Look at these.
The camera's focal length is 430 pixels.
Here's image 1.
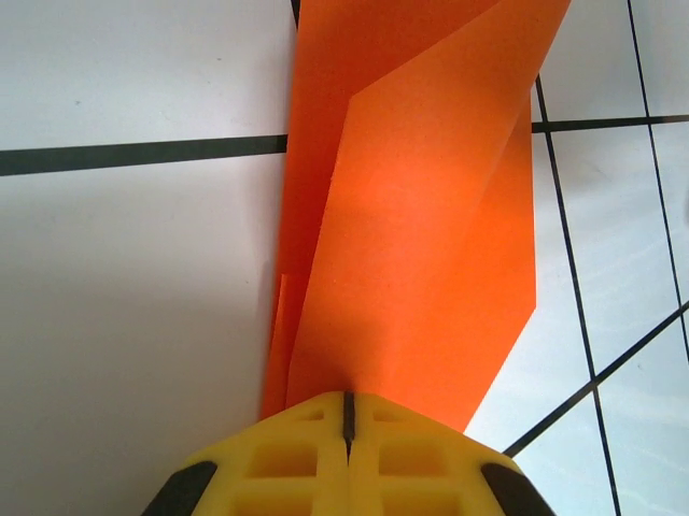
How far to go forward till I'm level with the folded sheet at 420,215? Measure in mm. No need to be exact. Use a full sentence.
Along the gripper's pointing direction, the folded sheet at 420,215 lies ahead of the fingertips by 14 millimetres.
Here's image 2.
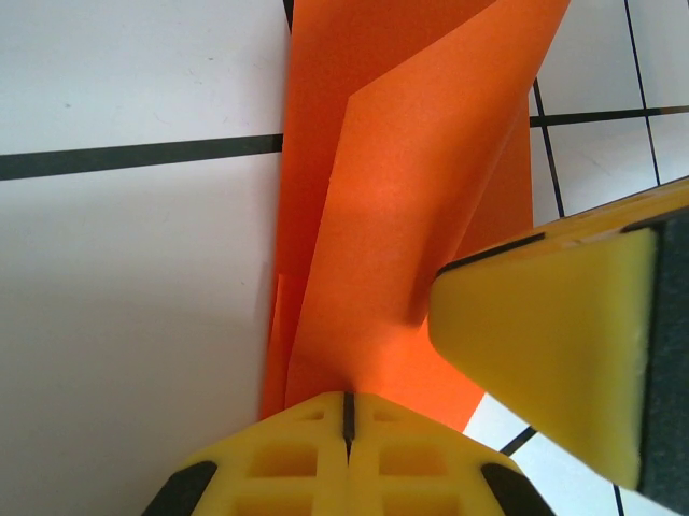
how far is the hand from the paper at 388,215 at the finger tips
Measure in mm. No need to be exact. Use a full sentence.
The gap between the jaw tips and the paper at 388,215 is about 45 millimetres.
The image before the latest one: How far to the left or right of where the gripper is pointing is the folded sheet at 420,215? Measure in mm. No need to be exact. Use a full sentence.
The left/right gap between the gripper fingers and the folded sheet at 420,215 measures 14 millimetres to the right.
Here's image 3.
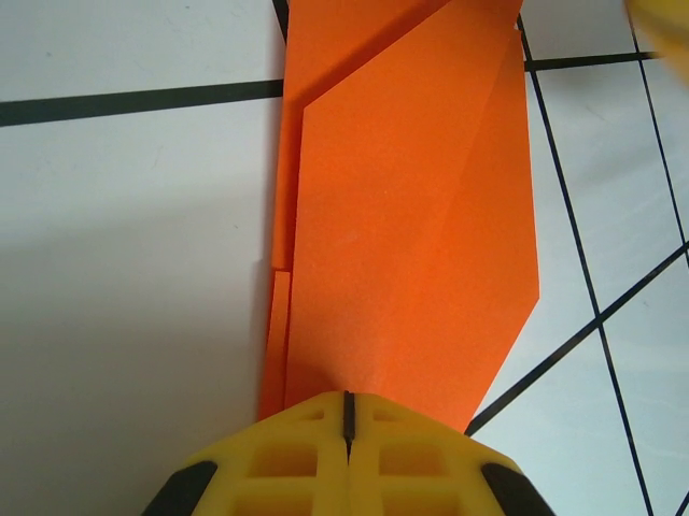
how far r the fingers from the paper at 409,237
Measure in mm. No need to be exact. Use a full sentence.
Measured at the fingertips, my distance to the paper at 409,237 is 46 millimetres.
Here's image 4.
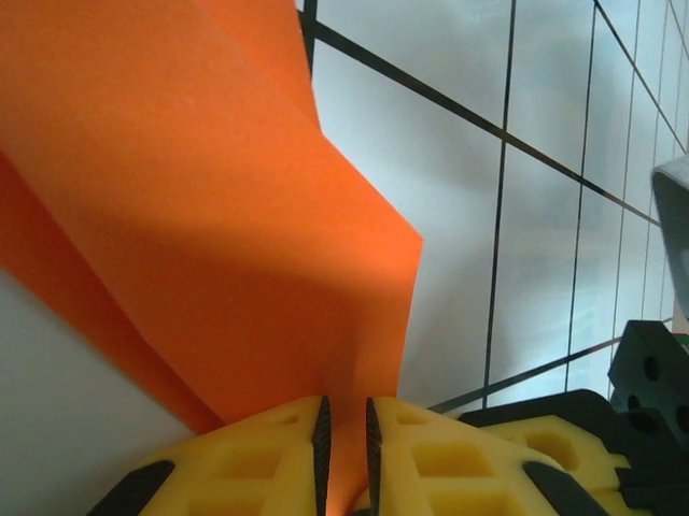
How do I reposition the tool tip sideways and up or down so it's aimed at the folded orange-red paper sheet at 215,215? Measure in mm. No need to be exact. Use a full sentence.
You point straight at the folded orange-red paper sheet at 215,215 after moving 22 millimetres to the left and 48 millimetres up.
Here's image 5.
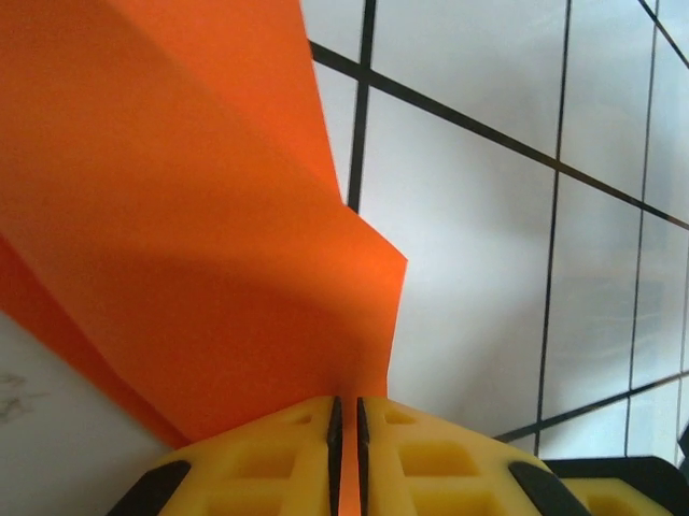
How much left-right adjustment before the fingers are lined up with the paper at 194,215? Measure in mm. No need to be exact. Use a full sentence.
I need to move sideways to line up with the paper at 194,215, and the move is 26 millimetres to the left.
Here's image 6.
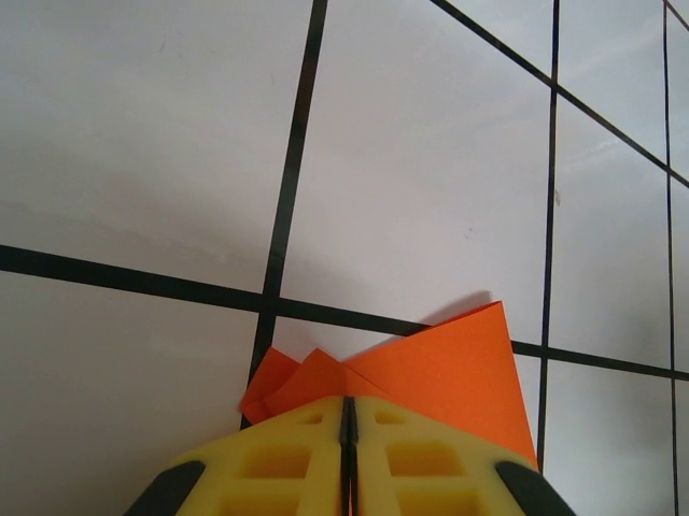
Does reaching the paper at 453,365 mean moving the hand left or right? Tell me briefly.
The paper at 453,365 is positioned to the gripper's right.
